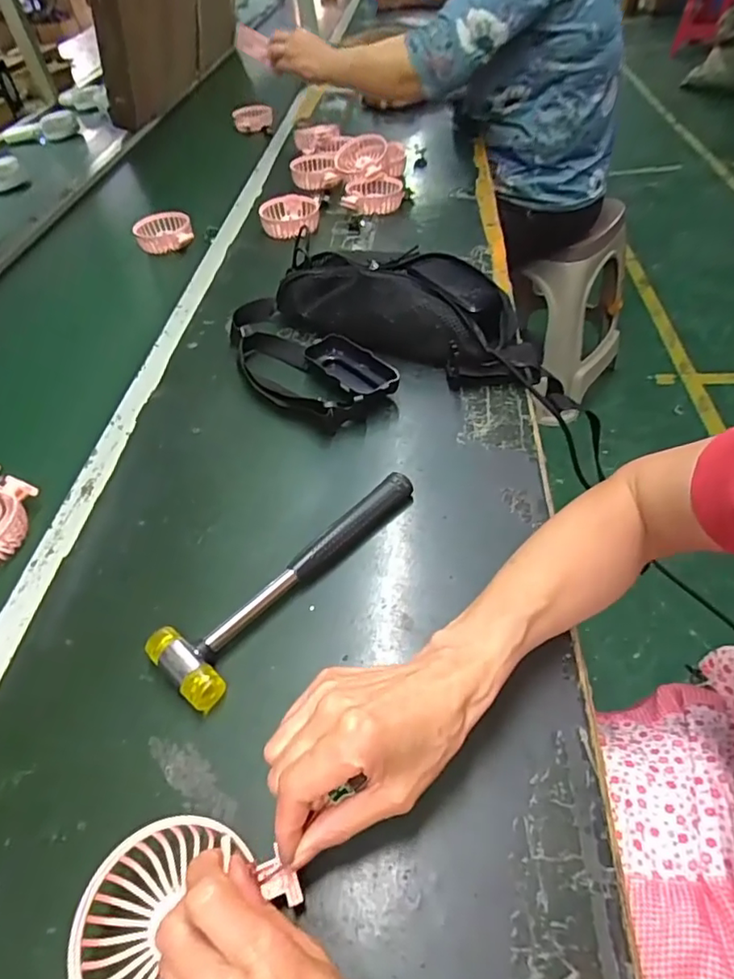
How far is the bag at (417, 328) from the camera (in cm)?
61.1
